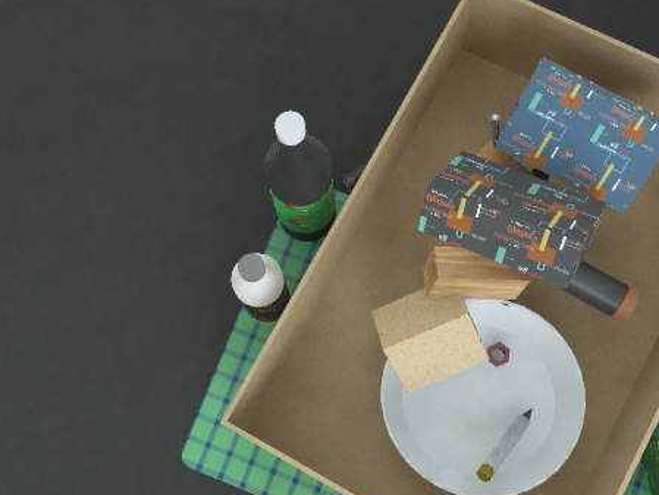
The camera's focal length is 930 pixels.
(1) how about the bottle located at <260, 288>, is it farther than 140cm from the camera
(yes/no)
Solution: No
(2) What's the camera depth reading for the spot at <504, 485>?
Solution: 110cm
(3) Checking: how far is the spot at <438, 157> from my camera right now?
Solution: 124cm
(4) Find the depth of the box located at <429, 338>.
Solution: 103cm
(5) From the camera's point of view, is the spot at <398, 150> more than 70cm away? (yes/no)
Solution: Yes
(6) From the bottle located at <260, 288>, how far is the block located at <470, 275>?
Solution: 23cm
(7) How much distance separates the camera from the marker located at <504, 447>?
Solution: 109cm
